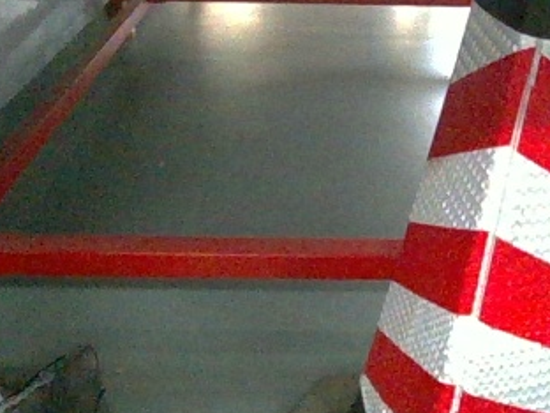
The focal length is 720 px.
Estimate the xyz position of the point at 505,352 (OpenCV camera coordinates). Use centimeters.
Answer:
(16.9, 10.7, 50.9)

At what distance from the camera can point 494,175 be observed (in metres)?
0.464

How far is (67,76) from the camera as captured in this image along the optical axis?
1.450 meters

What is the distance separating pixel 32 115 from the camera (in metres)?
1.272

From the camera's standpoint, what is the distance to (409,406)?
0.590 m

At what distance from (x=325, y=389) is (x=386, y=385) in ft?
0.643

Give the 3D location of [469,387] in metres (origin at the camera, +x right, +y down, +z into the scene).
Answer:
(0.146, 0.136, 0.520)

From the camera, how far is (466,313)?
0.505m

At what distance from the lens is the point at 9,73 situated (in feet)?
4.720

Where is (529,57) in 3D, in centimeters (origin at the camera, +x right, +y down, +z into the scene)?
(15.8, -9.3, 43.3)

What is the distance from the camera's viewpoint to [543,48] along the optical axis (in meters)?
0.428

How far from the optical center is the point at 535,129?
0.445 m

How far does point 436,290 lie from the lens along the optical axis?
54.4cm
